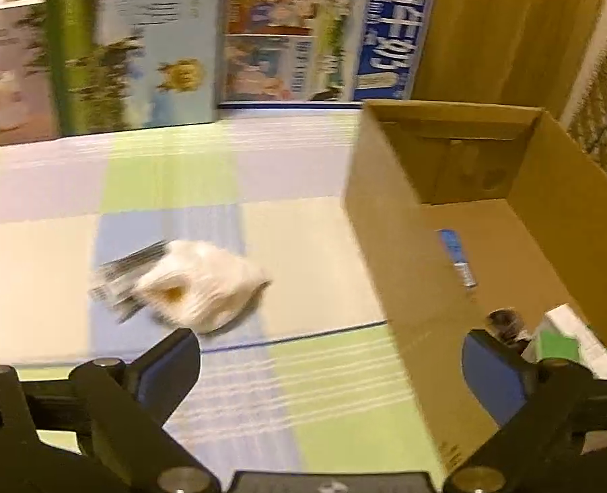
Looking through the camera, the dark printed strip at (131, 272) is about 16.0 inches away.
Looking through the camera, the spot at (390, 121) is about 18.4 inches away.
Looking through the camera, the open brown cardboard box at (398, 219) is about 15.2 inches away.
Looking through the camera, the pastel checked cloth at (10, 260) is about 16.7 inches away.
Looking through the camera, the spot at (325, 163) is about 23.4 inches away.
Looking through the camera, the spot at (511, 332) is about 15.3 inches away.
